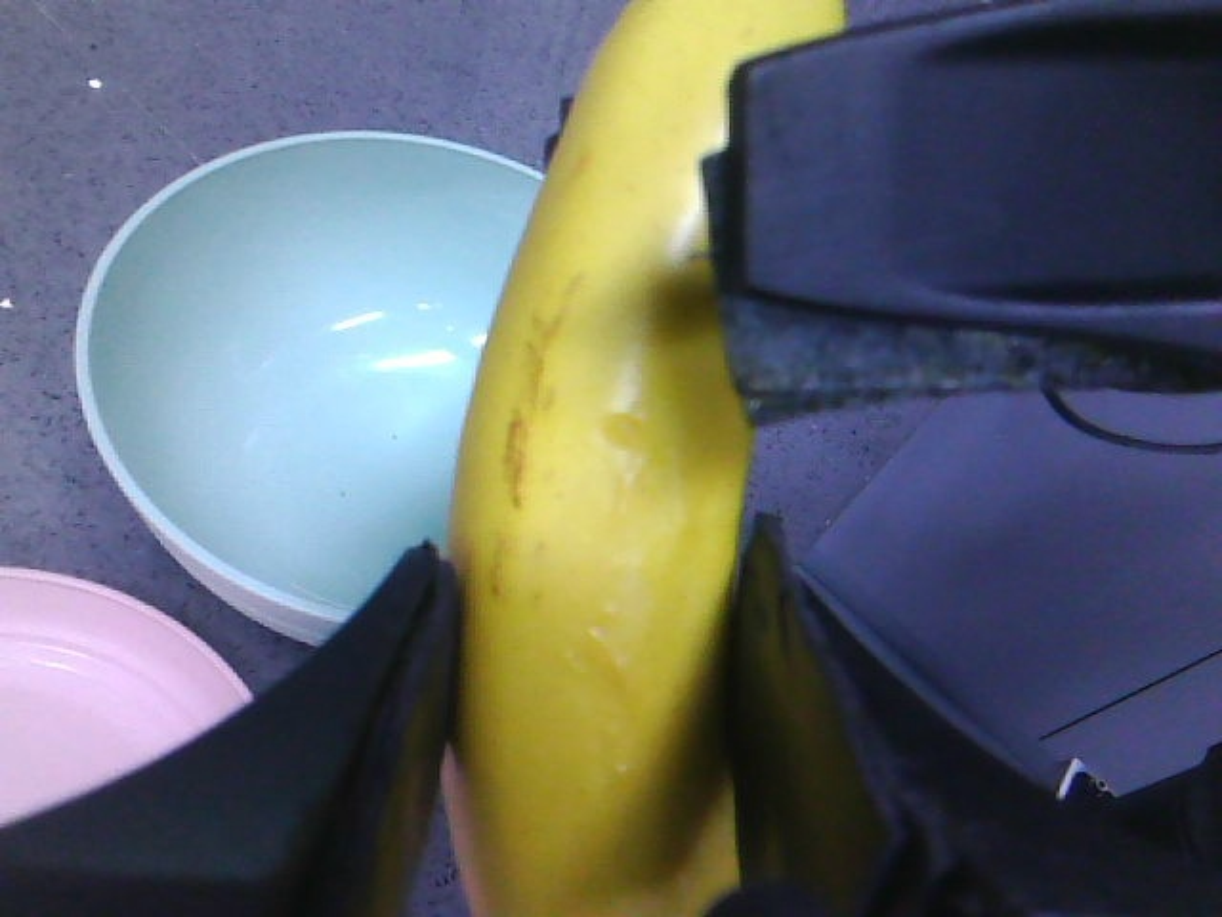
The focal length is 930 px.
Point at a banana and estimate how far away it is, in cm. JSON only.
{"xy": [604, 457], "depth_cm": 10.9}
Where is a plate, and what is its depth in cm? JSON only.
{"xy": [107, 686], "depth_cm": 29.6}
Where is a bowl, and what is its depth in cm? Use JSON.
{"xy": [287, 316], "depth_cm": 37.4}
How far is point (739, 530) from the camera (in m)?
0.120
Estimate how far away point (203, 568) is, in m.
0.243
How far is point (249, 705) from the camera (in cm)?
8.1
